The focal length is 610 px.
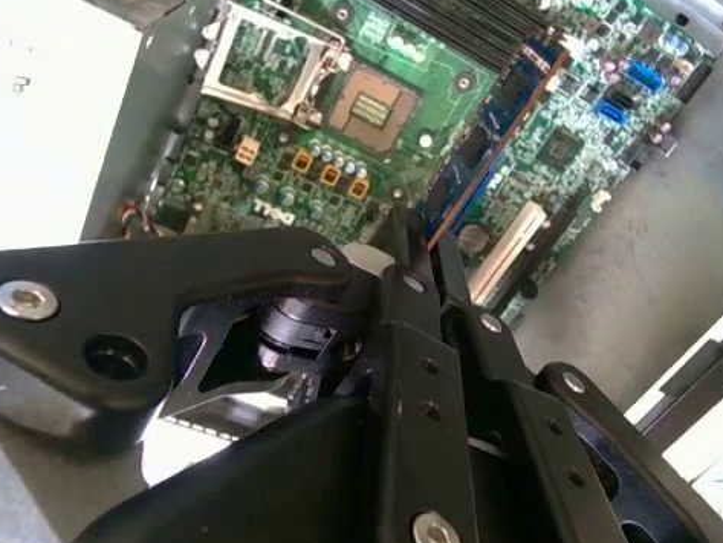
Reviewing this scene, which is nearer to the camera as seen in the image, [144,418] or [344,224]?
[144,418]

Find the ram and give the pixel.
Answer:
(491, 139)

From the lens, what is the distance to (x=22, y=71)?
18.8cm

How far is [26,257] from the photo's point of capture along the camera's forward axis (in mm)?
78

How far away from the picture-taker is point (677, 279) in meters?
0.296

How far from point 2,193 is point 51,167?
2.1cm

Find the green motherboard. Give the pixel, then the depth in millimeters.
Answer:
[285, 146], 348 millimeters

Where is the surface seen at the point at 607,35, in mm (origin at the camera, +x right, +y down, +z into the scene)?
(133, -127, 318)

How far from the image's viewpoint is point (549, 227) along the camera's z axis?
14.62 inches

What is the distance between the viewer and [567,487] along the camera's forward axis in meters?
0.079

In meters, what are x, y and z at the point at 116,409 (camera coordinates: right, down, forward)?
(-0.027, 0.015, 0.067)

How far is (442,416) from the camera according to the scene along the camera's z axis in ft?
0.271

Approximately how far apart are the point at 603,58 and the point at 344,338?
0.278 m

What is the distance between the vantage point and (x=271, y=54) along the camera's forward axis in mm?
321

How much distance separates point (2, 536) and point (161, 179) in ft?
1.046

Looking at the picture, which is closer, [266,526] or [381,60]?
[266,526]

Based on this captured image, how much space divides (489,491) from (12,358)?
0.061 metres

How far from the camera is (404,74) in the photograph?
32.8 cm

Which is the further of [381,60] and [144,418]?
[381,60]
